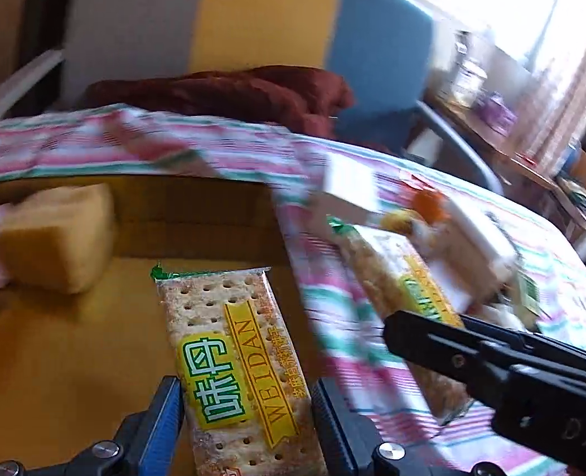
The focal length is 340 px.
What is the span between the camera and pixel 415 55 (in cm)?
98.5

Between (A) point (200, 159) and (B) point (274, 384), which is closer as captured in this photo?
(B) point (274, 384)

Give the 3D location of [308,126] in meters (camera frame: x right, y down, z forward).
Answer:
(0.034, -0.220, 0.655)

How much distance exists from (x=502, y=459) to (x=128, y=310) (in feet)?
1.141

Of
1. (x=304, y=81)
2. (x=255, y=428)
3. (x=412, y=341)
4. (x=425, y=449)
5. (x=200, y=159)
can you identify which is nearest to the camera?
(x=255, y=428)

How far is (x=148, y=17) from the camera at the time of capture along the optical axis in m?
0.742

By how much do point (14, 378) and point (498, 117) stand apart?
1723mm

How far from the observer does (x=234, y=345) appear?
5.00 inches

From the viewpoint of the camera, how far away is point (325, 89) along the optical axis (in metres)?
0.771

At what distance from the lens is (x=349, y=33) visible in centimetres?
90.0

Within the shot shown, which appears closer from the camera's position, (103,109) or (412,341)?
(412,341)

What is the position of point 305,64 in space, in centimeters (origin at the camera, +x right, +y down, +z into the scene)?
(5.2, -51.6, 92.5)

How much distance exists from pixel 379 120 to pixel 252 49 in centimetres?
46.8

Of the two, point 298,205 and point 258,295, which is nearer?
point 258,295

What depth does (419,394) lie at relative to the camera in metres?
0.242

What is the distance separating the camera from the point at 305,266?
300mm

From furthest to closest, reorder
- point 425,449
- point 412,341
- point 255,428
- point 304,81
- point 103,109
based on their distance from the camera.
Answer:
point 304,81 > point 103,109 > point 425,449 > point 412,341 > point 255,428

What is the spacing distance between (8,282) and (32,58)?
0.969m

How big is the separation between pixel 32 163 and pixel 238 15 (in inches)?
29.13

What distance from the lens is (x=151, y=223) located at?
0.291 metres

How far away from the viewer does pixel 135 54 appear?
31.21 inches

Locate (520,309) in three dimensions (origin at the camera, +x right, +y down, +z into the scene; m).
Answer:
(0.269, 0.069, 0.331)

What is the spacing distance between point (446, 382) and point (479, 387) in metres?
0.030
